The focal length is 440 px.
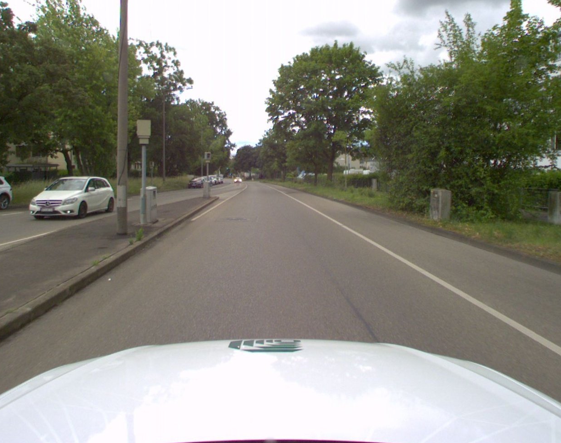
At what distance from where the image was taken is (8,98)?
865 inches

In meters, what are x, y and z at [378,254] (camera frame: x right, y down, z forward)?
(1.83, 0.58, 8.64)

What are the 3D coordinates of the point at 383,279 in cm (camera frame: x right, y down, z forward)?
(148, 81, 662)

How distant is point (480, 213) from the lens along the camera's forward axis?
515 inches

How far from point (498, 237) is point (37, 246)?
9411mm

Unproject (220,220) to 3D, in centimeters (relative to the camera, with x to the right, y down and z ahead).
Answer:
(-204, -8, 1470)

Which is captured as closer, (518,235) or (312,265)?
(312,265)

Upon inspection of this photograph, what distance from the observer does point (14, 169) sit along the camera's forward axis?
45215 mm

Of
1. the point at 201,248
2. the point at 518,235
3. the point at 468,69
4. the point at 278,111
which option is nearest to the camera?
the point at 201,248

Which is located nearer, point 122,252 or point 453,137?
point 122,252

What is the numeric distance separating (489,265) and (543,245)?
72.3 inches

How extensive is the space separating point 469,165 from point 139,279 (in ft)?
36.5

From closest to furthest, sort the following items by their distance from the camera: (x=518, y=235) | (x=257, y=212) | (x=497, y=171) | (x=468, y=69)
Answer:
(x=518, y=235) < (x=468, y=69) < (x=497, y=171) < (x=257, y=212)

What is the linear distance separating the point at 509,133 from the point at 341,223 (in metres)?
5.29

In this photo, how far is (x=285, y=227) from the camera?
41.8 ft

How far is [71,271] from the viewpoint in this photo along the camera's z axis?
6.45m

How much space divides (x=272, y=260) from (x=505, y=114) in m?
9.72

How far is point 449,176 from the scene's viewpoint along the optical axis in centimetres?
1406

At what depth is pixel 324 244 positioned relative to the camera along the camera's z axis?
980 centimetres

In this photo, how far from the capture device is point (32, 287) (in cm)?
547

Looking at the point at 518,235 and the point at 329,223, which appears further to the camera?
the point at 329,223

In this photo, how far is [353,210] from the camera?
1888 cm

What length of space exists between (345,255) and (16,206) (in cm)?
2043
